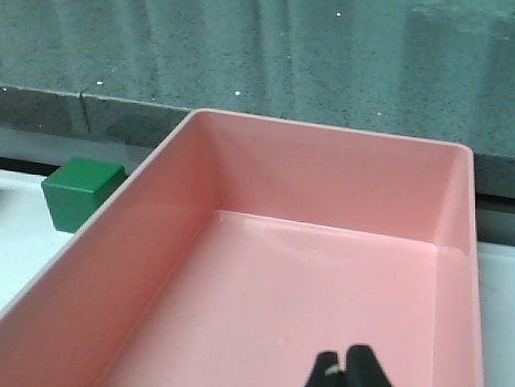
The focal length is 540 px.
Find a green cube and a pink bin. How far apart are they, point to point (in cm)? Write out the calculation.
Green cube: at (76, 188), depth: about 45.8 cm
Pink bin: at (266, 242), depth: about 48.6 cm
Gap in the image plane: about 16.1 cm
Depth gap = 48.6 - 45.8 = 2.8 cm
Distance = sqrt(gap in the image plane^2 + depth gap^2) = sqrt(16.1^2 + 2.8^2) = 16.3 cm
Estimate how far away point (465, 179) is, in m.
0.428
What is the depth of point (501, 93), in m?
0.578
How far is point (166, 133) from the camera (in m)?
0.499
